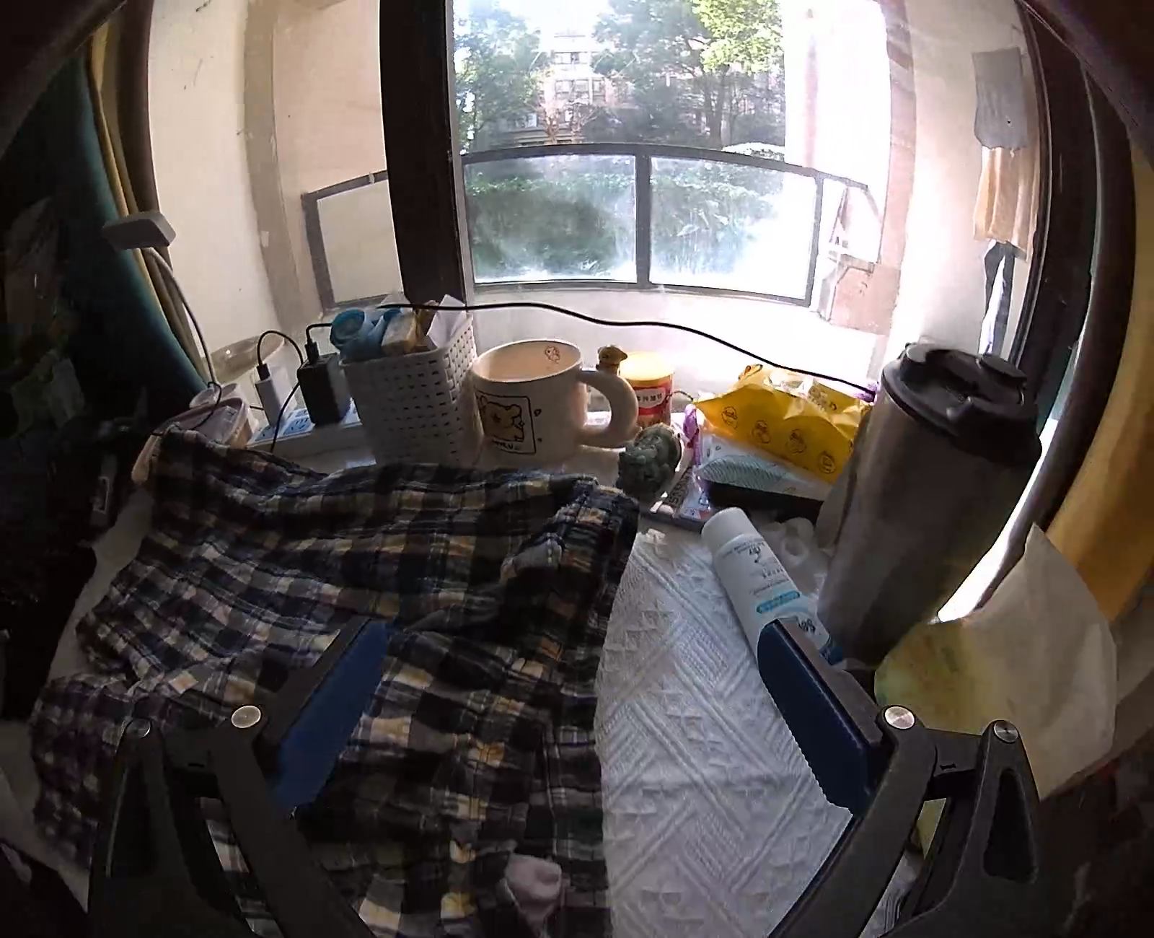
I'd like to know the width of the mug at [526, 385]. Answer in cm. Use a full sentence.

The estimated width of the mug at [526, 385] is 12.1 centimeters.

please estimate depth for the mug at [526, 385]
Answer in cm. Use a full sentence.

Seen from the camera, the mug at [526, 385] lies at a depth of 33.1 centimeters.

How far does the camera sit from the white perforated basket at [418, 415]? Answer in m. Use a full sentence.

The distance from the camera to the white perforated basket at [418, 415] is 0.340 meters.

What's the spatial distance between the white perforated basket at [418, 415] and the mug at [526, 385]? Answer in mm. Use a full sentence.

From the white perforated basket at [418, 415] to the mug at [526, 385] it is 92 millimeters.

